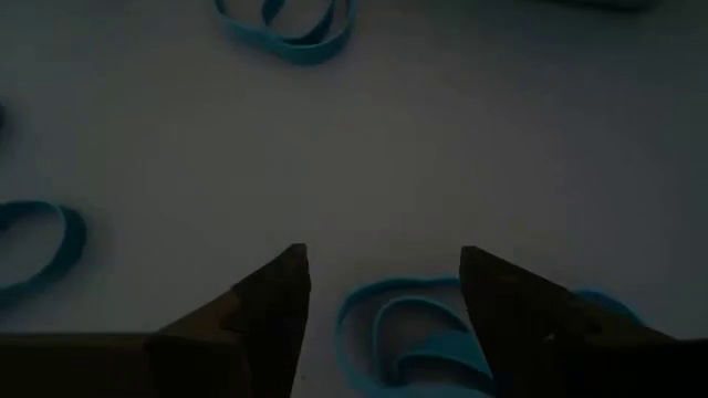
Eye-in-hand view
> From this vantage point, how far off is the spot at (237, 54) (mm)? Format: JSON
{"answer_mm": 229}
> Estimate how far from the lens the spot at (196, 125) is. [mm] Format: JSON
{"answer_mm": 212}
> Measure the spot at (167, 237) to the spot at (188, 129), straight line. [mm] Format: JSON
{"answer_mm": 65}
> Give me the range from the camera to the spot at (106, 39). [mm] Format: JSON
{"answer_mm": 235}
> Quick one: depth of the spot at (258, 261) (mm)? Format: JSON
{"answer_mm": 185}
